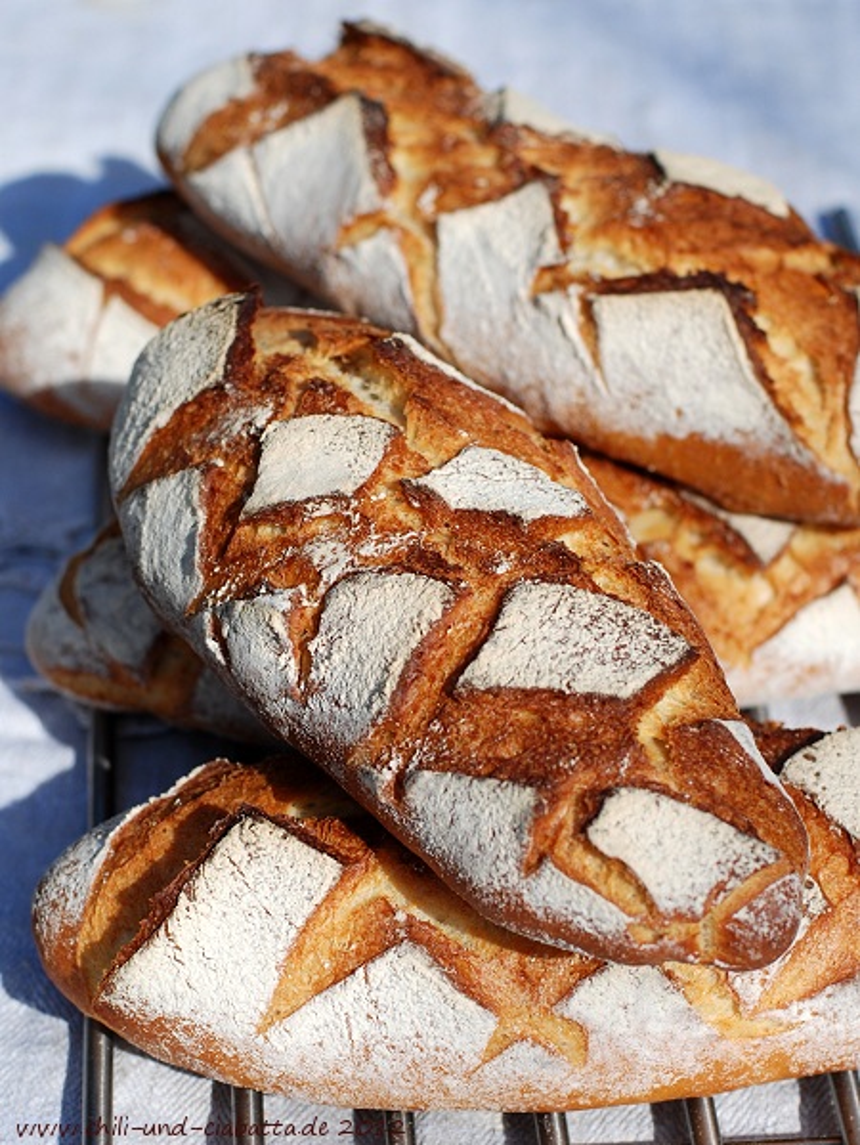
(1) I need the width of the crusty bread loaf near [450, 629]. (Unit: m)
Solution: 0.093
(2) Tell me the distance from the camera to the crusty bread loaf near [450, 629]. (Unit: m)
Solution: 0.488
